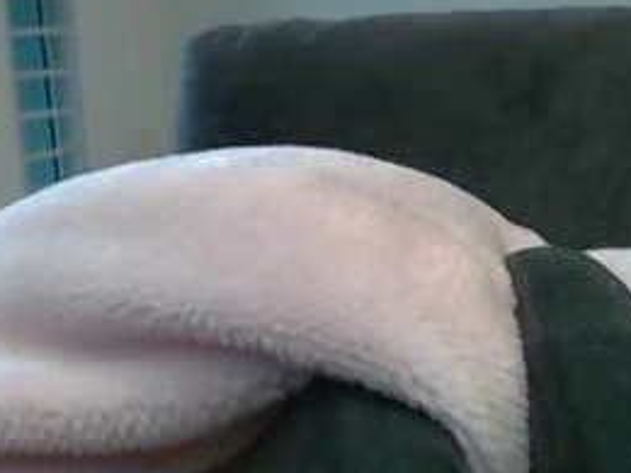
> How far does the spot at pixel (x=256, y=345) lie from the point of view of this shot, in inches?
2.7 in
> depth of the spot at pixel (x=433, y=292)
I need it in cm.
7.1 cm
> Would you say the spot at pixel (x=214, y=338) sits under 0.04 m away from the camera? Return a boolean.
false
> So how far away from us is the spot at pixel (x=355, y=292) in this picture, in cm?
7.0 cm
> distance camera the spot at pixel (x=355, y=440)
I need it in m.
0.063 m
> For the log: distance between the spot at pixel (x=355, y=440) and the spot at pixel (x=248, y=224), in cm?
2.1 cm
